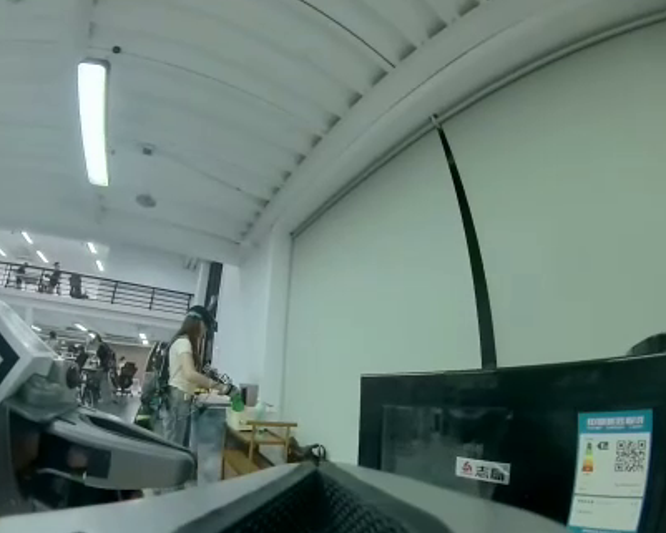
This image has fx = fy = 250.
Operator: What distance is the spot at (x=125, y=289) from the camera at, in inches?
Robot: 225 inches
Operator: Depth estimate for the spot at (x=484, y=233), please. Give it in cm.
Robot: 111 centimeters
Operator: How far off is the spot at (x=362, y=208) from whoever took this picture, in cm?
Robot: 187 centimeters
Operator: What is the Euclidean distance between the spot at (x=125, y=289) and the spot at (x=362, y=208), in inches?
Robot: 278 inches
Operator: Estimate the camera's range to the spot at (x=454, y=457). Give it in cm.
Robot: 20 centimeters
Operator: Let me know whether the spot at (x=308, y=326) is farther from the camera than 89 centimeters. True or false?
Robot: true
